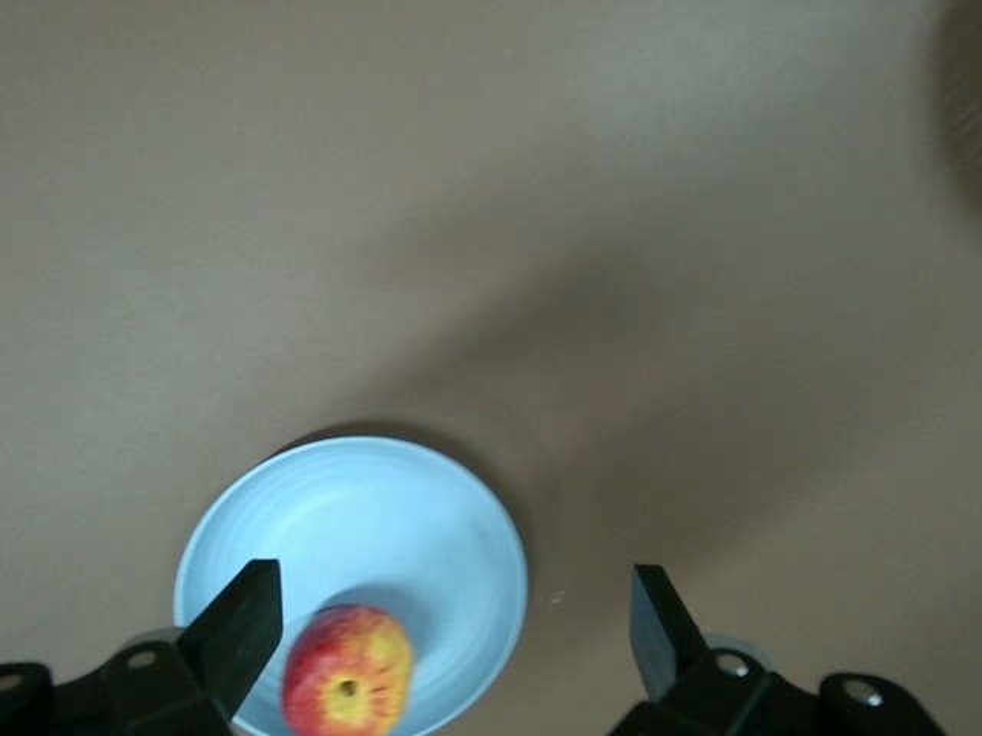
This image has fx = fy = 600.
distance from fingertips to the apple: 0.188 meters
the blue plate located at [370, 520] left/right of gripper: left
gripper advance to level with the blue plate: 0.193 meters
